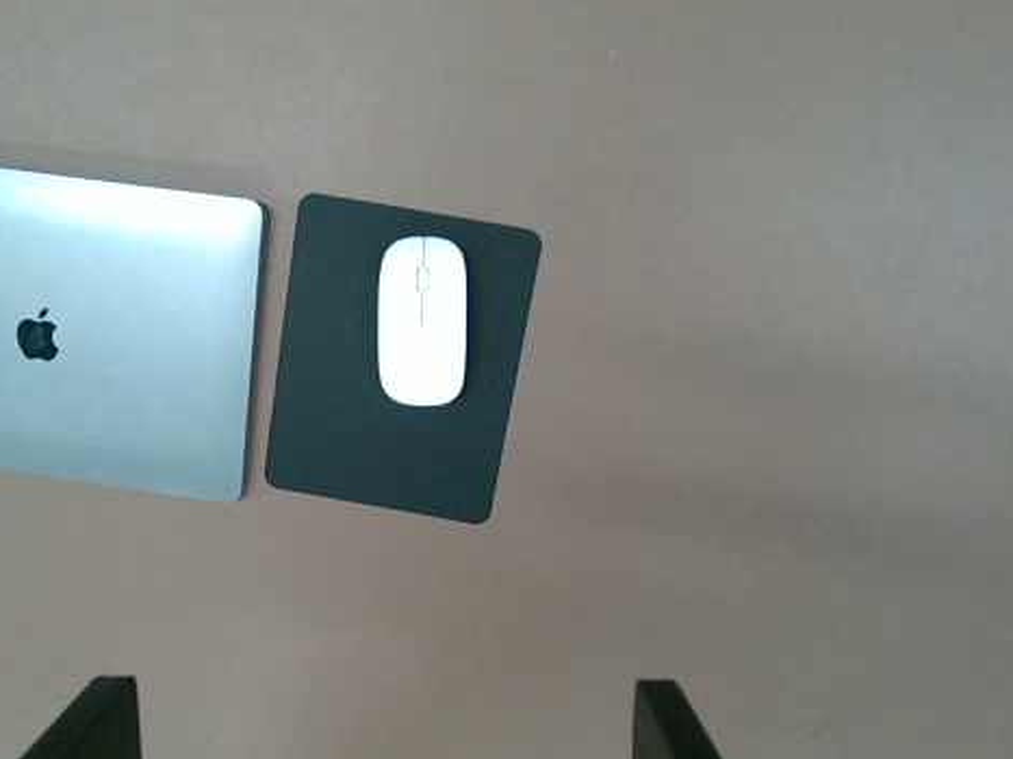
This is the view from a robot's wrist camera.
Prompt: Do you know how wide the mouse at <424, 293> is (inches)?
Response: About 2.3 inches across.

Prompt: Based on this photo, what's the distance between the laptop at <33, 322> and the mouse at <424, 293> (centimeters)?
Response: Close to 27.2 centimeters.

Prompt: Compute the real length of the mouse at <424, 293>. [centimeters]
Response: 11.2 centimeters or so.

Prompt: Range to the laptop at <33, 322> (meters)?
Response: 0.577 meters from the camera.

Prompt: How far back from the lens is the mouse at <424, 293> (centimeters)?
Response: Maybe 54.7 centimeters.

